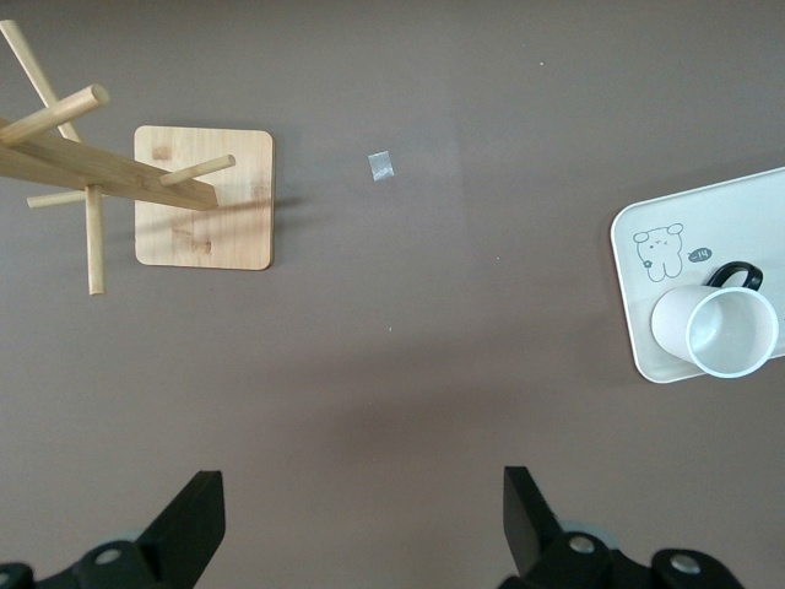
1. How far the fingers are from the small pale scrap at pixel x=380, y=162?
44.6 cm
